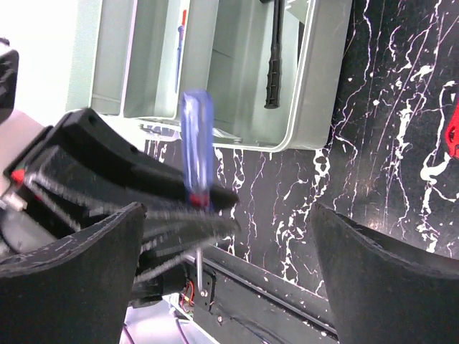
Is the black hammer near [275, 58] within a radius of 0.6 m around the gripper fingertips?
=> Yes.
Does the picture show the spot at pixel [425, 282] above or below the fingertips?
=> Below.
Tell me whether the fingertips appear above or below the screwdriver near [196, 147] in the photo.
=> Below.
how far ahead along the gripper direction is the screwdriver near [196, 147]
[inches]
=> Approximately 1.4 in.
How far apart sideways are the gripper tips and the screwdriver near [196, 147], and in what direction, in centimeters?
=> Left: 1.9 cm.
